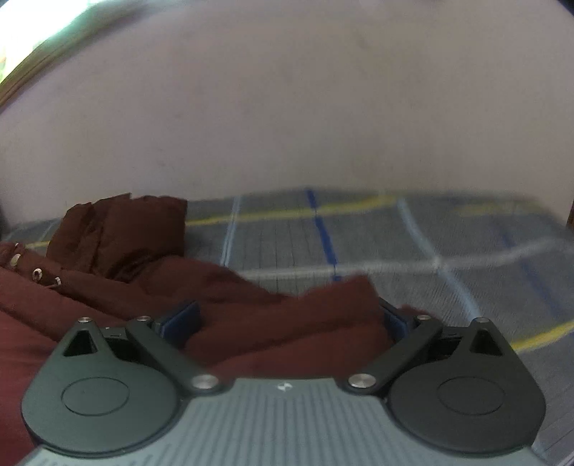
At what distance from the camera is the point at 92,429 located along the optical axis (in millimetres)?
33

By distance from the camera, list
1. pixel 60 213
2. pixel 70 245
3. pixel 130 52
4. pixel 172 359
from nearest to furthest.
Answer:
pixel 172 359, pixel 70 245, pixel 130 52, pixel 60 213

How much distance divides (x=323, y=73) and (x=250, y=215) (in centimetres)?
22.6

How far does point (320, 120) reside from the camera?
34.5 cm

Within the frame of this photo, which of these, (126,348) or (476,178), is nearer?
(126,348)

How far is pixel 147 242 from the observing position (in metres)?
0.232

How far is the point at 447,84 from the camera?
28.4 centimetres

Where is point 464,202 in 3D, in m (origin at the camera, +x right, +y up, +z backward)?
(0.317, 0.067, -0.347)

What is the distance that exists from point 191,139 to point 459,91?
43.6cm

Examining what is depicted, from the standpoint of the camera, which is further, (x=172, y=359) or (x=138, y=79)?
(x=138, y=79)

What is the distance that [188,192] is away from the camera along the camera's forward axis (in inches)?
16.85

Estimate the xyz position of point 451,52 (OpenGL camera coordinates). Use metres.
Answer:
(0.274, 0.292, -0.251)

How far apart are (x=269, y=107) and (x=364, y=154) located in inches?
6.21

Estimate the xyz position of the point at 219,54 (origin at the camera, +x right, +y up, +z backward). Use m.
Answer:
(-0.075, 0.263, -0.293)

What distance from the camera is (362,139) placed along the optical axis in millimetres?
355

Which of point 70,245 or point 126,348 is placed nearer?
point 126,348

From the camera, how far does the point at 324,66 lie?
0.298m

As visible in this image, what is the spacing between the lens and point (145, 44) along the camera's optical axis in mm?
276

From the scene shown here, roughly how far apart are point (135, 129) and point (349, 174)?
0.355 meters

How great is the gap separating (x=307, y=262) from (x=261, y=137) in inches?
8.07

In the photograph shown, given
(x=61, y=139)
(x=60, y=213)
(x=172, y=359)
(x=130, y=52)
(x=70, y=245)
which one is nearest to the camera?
(x=172, y=359)

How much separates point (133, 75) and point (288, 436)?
1.491 feet

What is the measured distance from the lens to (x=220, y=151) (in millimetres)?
382
